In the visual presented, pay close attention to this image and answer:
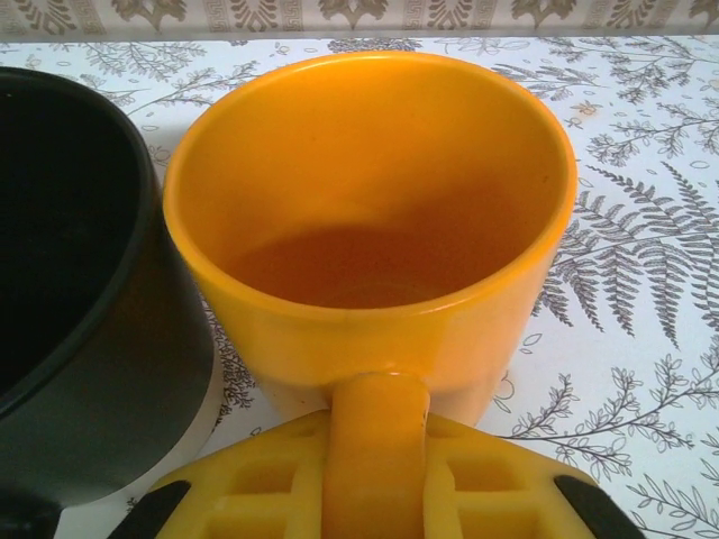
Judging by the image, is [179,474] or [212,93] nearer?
[179,474]

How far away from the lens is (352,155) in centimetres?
12.5

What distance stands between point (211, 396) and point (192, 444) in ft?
0.057

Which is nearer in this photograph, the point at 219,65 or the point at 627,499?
the point at 627,499

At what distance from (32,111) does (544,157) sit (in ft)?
0.368

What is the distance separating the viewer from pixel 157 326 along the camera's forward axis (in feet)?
0.275

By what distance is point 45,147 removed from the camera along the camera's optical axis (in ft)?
0.341

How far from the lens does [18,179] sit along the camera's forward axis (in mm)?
111

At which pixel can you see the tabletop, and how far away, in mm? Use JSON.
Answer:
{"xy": [640, 292], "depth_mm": 190}

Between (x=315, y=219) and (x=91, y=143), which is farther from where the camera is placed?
(x=315, y=219)

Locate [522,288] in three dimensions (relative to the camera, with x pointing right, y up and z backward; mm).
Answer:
(26, -3, -72)

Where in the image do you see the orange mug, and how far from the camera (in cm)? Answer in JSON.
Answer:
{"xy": [371, 225], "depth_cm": 14.3}

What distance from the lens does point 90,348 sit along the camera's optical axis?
0.066 meters

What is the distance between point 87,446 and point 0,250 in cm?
7.4

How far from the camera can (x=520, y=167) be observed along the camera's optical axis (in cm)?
9.8

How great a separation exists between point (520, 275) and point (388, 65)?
6.8 cm

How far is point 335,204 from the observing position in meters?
0.136

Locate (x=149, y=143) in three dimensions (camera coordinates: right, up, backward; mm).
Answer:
(-111, 66, -226)

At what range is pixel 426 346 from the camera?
0.230ft
